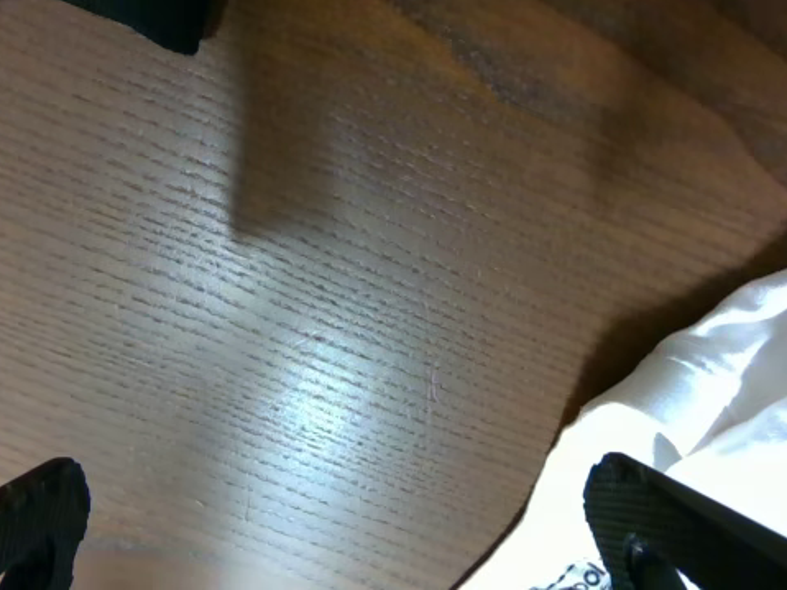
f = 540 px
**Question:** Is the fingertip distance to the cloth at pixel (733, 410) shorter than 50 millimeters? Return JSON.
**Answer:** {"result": false}

